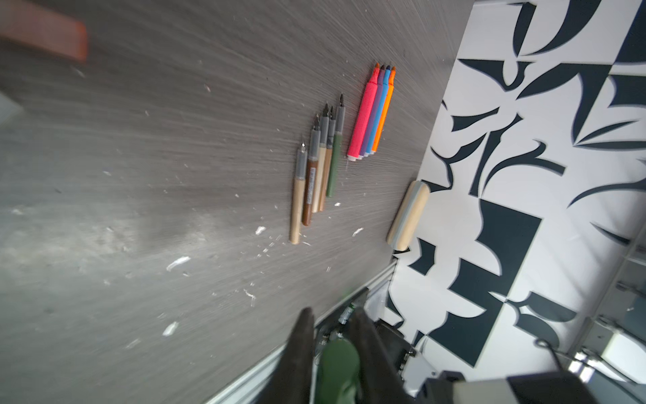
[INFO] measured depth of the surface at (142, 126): 14 cm
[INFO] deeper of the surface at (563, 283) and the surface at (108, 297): the surface at (563, 283)
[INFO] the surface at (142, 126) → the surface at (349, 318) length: 48 cm
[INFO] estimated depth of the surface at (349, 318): 49 cm
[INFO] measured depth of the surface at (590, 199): 50 cm
